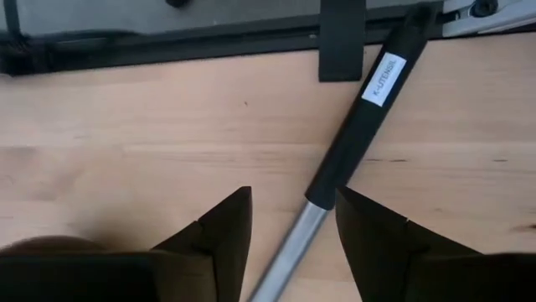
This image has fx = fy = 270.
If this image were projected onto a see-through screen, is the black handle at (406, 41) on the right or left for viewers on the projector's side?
Right.
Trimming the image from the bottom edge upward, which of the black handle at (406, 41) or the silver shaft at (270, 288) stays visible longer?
The black handle.
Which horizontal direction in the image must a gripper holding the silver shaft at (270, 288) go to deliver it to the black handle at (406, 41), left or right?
Right.
